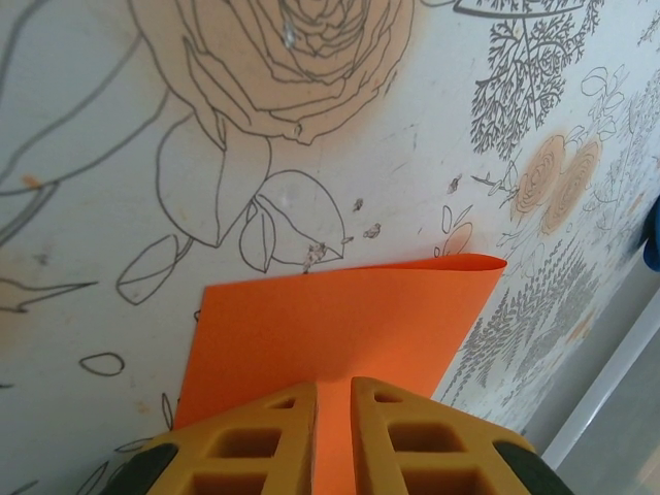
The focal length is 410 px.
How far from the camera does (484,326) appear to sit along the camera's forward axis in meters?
0.17

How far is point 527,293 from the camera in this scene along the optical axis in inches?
7.63

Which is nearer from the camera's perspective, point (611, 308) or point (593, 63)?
point (593, 63)

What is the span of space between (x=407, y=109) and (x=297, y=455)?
58 mm

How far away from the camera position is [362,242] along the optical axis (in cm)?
7.9

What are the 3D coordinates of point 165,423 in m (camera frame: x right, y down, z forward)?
(-0.026, 0.029, 0.066)

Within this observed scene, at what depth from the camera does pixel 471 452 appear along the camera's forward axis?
0.200 feet

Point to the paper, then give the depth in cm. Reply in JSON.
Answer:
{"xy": [330, 320], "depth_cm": 8.1}

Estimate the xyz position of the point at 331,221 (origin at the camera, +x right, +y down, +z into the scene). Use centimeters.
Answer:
(0.1, -0.5, 7.0)

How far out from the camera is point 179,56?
41 mm

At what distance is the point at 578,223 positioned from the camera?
0.19 metres

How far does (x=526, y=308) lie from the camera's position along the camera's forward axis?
0.21 metres

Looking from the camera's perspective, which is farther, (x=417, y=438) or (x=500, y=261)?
(x=500, y=261)

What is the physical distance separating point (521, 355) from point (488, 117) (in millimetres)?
224

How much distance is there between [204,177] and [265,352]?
1.44 inches

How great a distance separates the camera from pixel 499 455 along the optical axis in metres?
0.06

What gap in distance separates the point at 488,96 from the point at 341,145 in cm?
4.1

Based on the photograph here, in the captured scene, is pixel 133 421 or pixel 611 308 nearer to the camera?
pixel 133 421
